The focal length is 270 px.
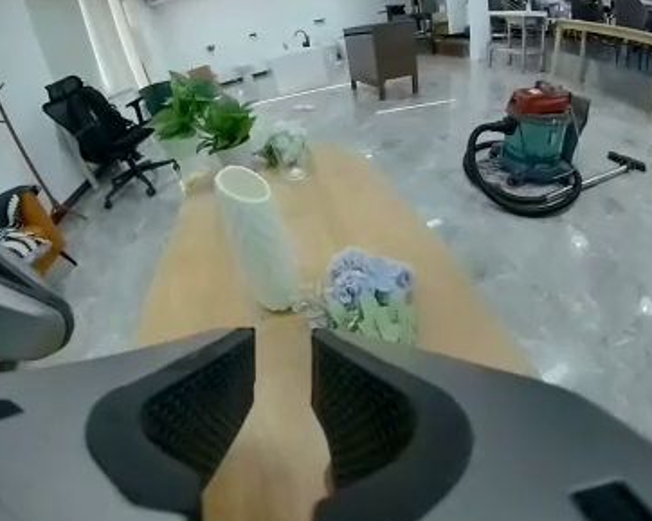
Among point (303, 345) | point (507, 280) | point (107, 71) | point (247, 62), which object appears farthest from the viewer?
point (247, 62)

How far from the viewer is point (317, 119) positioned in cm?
233.7

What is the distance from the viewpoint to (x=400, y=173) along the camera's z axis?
4.803ft

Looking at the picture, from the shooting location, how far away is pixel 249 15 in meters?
3.876

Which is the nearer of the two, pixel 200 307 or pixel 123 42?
pixel 200 307

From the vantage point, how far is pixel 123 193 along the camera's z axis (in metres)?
1.874

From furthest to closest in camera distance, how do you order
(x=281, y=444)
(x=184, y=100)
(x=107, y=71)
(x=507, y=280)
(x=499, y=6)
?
(x=499, y=6) → (x=107, y=71) → (x=507, y=280) → (x=184, y=100) → (x=281, y=444)

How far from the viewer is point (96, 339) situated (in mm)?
918

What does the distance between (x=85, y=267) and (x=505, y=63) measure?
17.879ft

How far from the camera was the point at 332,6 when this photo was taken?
13.451 ft

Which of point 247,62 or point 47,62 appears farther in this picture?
point 247,62

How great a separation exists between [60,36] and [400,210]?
12.827ft

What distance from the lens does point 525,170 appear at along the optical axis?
117.4cm

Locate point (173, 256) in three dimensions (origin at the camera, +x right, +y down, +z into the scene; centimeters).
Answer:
(-30.2, 0.2, 49.7)

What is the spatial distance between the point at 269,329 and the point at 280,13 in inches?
243.78

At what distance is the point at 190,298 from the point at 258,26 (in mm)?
6036

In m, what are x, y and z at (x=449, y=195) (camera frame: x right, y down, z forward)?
(0.608, -0.294, 1.275)

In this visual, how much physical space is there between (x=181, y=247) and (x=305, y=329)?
0.329m

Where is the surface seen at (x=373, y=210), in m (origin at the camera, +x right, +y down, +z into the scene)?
(0.093, -0.094, 0.519)

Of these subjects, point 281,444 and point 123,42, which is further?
point 123,42

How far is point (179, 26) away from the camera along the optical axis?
3.641 meters

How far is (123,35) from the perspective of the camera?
2783mm

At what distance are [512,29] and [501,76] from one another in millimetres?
1360
